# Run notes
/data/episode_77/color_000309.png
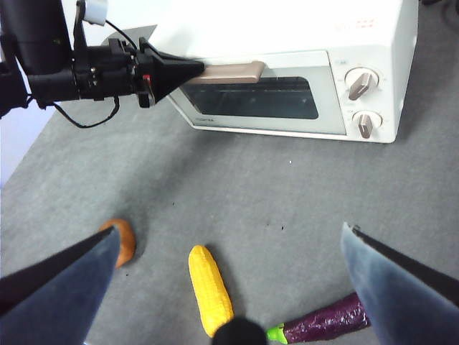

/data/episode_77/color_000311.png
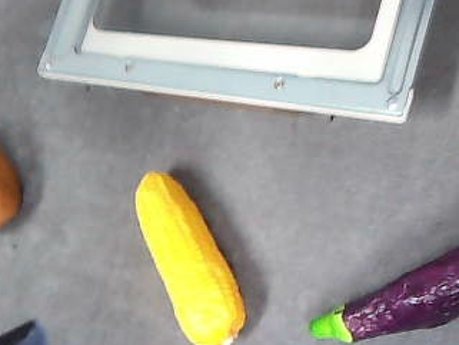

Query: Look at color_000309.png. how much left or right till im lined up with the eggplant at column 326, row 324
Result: 10.8 cm right
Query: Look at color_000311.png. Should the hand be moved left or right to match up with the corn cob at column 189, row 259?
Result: left
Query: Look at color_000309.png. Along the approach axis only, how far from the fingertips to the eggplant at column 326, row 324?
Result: approximately 17.5 cm
